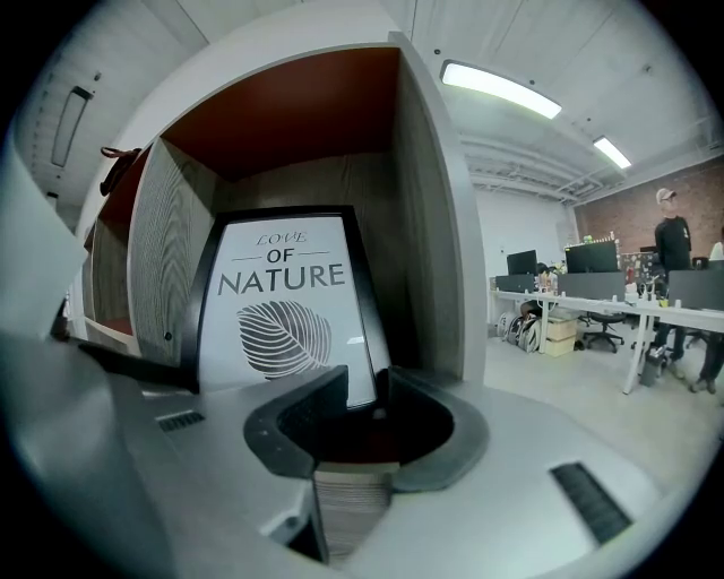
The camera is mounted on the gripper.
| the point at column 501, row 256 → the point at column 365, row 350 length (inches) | 136 |
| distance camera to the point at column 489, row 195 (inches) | 99 |
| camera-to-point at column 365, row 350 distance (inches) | 5 |
